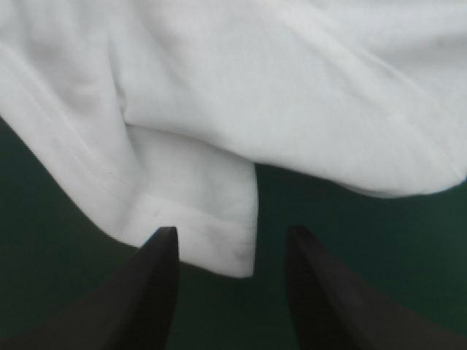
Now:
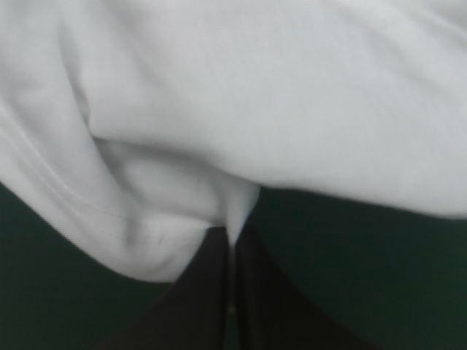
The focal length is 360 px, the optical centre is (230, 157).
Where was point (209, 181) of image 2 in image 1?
[212, 156]
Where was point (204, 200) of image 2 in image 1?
[208, 168]
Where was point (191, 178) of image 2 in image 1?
[200, 153]
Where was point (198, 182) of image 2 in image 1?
[204, 156]
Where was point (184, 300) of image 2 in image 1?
on the gripper
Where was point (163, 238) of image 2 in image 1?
[176, 193]
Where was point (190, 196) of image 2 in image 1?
[198, 165]
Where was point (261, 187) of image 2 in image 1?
[248, 162]
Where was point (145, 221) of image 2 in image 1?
[165, 180]
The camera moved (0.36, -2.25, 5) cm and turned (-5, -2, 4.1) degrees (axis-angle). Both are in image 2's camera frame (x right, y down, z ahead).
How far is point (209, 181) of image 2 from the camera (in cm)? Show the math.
In image 1: (212, 156)
Lens distortion: small
Corrected for the turn = (212, 156) rotated by (5, 2, -4.1) degrees = (223, 125)
Parallax in y = 125 − 181 = -56 px
Pixels from centre = 125 − 157 = -32 px
Depth = (focal length × move down − pixels from centre × move ahead) / parallax = (360 × (-2.25) − (-32) × 5) / (-56) = (-810 − (-160)) / (-56) = -650 / (-56) = 11.6 cm
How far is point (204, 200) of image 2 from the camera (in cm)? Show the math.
In image 1: (208, 168)
Lens distortion: small
Corrected for the turn = (208, 168) rotated by (5, 2, -4.1) degrees = (220, 138)
Parallax in y = 138 − 200 = -62 px
Pixels from centre = 138 − 157 = -19 px
Depth = (focal length × move down − pixels from centre × move ahead) / parallax = (360 × (-2.25) − (-19) × 5) / (-62) = (-810 − (-95)) / (-62) = -715 / (-62) = 11.5 cm
